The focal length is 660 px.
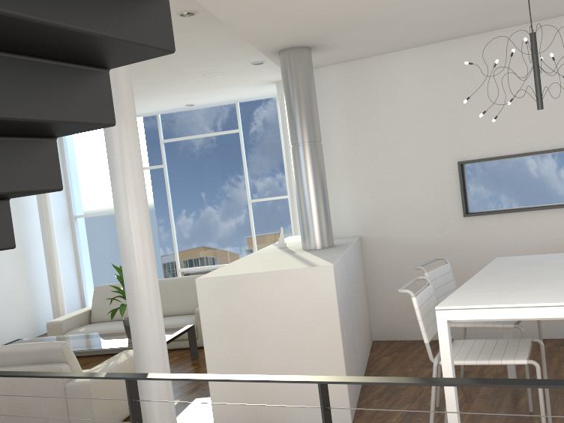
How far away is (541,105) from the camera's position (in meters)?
3.02

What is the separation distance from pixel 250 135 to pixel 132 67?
8.96 ft

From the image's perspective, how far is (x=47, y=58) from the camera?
5.82ft

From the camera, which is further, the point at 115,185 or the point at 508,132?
the point at 508,132

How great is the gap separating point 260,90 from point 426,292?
470cm

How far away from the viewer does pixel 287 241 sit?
5553 mm

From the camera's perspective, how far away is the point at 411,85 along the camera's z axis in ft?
16.3

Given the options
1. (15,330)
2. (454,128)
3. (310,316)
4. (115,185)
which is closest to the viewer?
(115,185)

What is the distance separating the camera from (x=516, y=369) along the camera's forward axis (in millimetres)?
4025

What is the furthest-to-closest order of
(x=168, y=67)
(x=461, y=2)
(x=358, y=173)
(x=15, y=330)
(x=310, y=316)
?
(x=15, y=330), (x=168, y=67), (x=358, y=173), (x=461, y=2), (x=310, y=316)

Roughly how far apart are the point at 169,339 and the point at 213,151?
3658 millimetres

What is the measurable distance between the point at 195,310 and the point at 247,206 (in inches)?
98.2

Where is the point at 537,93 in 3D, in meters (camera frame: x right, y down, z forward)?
(1.17, -0.54, 3.03)

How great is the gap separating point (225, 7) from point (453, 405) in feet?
7.11

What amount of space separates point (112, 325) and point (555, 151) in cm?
405

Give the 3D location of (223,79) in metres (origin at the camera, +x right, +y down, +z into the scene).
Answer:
(-0.55, -1.26, 6.40)

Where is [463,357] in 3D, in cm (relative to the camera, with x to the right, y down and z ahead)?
(78, 63, 282)

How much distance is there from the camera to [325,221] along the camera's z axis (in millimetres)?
4490

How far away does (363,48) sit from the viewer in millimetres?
4740

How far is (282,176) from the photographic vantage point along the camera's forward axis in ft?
26.2

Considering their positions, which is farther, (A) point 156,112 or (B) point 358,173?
(A) point 156,112

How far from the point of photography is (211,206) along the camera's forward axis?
817 centimetres

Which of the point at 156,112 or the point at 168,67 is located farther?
the point at 156,112
